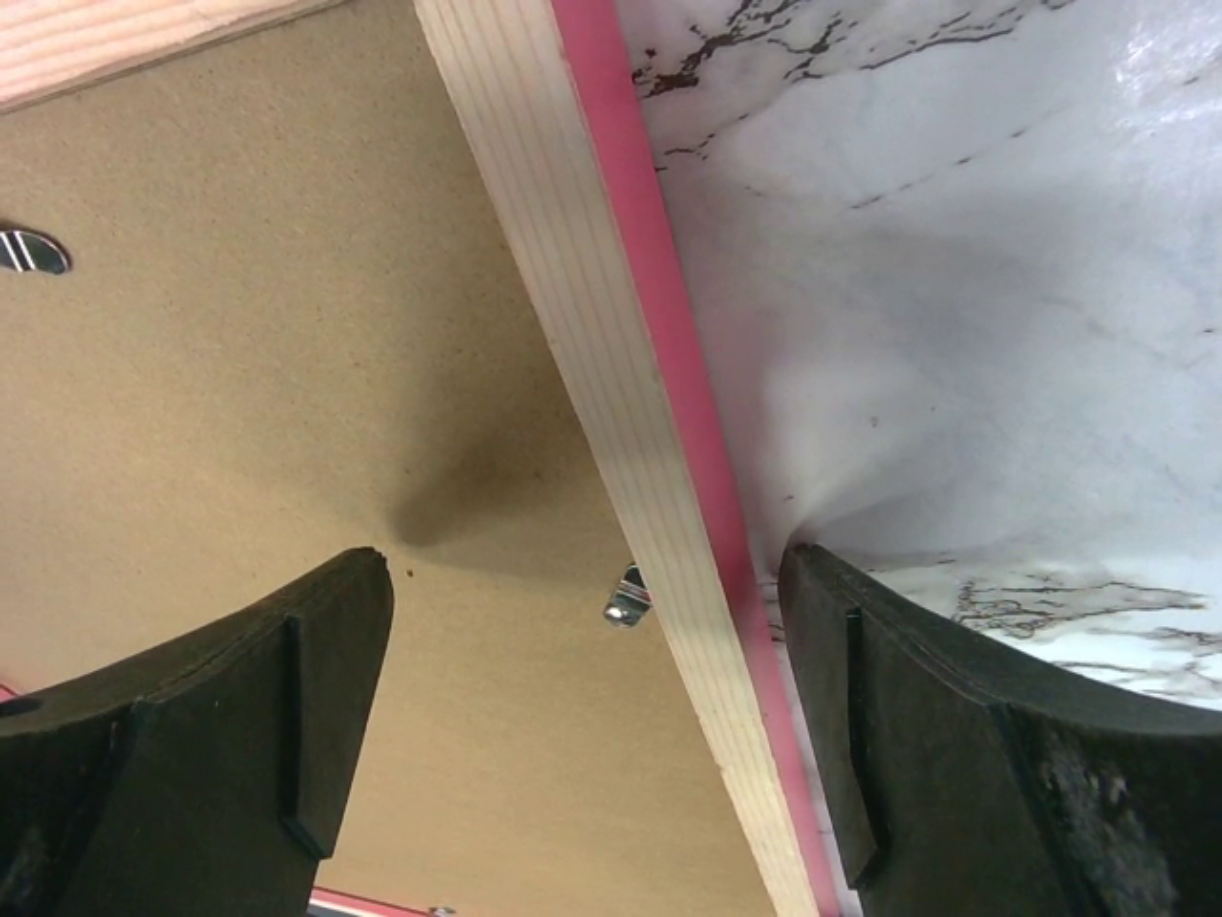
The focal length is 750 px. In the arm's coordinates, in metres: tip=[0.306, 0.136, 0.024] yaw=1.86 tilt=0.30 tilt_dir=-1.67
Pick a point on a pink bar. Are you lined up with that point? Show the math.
Pink bar: at (592, 37)
Going straight down, the gripper lands at: (590, 547)
Offset right in the picture ≈ 0.004 m
Offset up in the picture ≈ 0.093 m
Picture right, in the arm's axes = (cos(yaw), sin(yaw)) = (cos(1.86), sin(1.86)) = (-0.285, 0.958)
Picture up, in the arm's axes = (-sin(yaw), cos(yaw)) = (-0.958, -0.285)
Move = offset right × picture right + offset up × picture up = 0.004 × (-0.285, 0.958) + 0.093 × (-0.958, -0.285) = (-0.090, -0.023) m
Target = tip + move = (0.306, 0.136) + (-0.090, -0.023) = (0.216, 0.113) m
Length of the move = √((-0.090)² + (-0.023)²) = 0.093 m
Lined up (within 0.02 m)? 0.093 ≥ 0.02, so no
